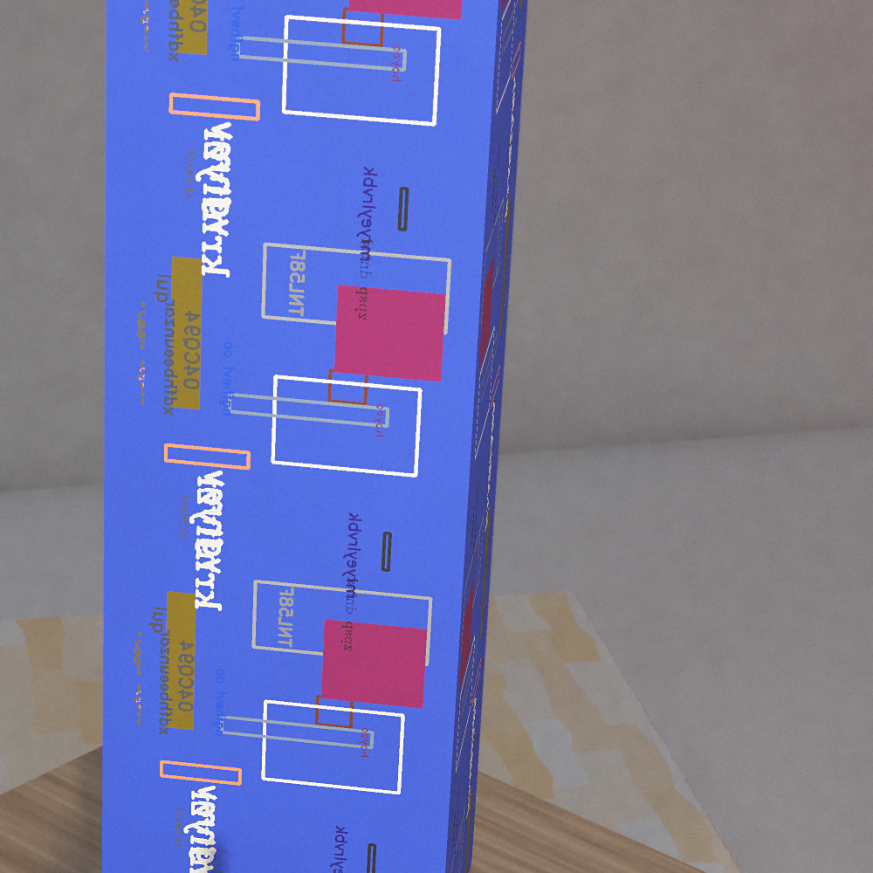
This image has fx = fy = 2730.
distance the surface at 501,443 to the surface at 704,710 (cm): 73
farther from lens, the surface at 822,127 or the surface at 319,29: surface at 822,127
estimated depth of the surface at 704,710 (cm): 301
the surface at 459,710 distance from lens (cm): 54
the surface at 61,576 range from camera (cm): 324
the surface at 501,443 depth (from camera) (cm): 365
